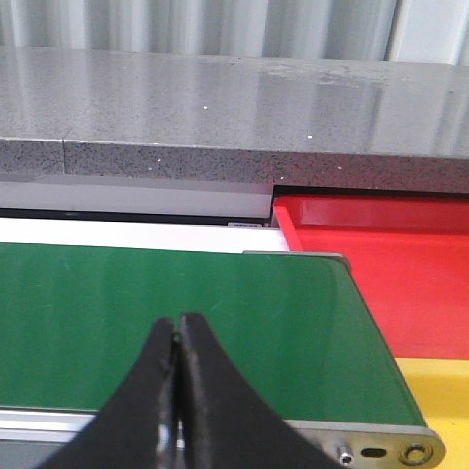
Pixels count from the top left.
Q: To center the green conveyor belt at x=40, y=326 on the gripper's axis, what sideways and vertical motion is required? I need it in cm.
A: left: 8 cm, then down: 9 cm
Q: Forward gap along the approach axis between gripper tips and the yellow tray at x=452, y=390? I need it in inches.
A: roughly 6 in
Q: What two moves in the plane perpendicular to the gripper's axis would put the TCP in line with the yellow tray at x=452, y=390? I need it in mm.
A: right: 174 mm, then down: 142 mm
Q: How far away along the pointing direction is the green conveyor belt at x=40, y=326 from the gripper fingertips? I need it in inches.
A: roughly 6 in
